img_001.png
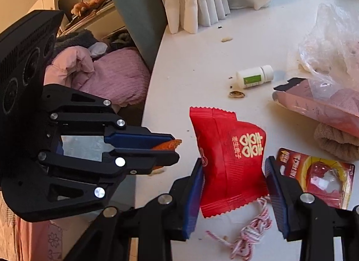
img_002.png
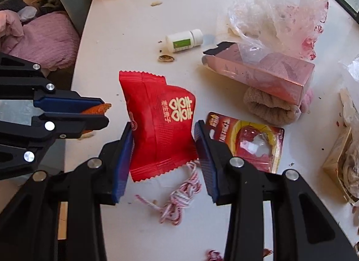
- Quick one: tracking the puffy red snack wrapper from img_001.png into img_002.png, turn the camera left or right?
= left
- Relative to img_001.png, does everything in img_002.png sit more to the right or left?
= left
